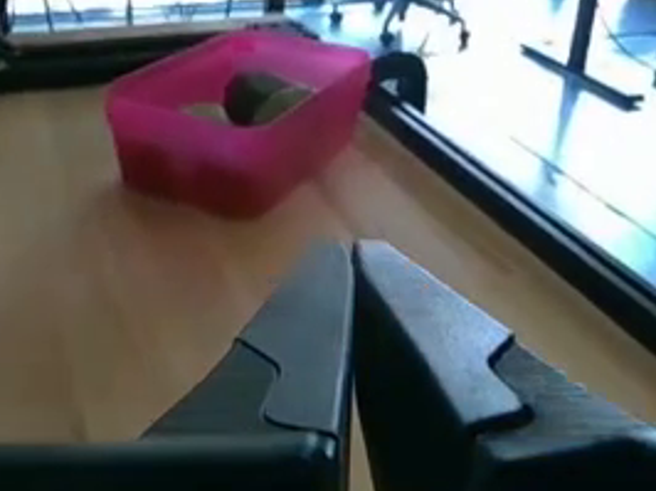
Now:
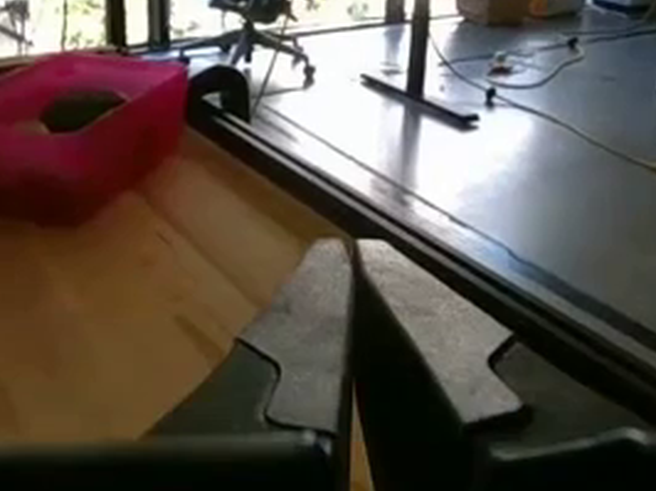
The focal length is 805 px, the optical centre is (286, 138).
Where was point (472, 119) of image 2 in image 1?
[637, 100]
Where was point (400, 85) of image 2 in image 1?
[561, 57]
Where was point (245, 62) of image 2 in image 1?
[398, 22]
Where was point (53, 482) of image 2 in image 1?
on the gripper
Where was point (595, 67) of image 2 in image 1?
out of view
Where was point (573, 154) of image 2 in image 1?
out of view
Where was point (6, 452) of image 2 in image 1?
on the gripper
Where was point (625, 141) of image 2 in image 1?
out of view
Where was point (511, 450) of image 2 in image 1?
on the gripper
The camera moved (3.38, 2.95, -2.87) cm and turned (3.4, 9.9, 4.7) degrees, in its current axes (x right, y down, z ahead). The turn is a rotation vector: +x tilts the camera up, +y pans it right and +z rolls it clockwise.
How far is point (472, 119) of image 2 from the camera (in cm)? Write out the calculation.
In image 1: (637, 100)
Lens distortion: small
Corrected for the turn = (637, 100) rotated by (-3.4, -9.9, -4.7) degrees = (479, 127)
Parallax in y = 127 − 119 = 8 px, too small to triangulate
Depth by eye ≈ 341.5 cm
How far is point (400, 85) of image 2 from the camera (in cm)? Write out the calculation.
In image 1: (561, 57)
Lens distortion: small
Corrected for the turn = (561, 57) rotated by (-3.4, -9.9, -4.7) degrees = (407, 92)
Parallax in x = 407 − 400 = 7 px, too small to triangulate
Depth by eye ≈ 380.5 cm
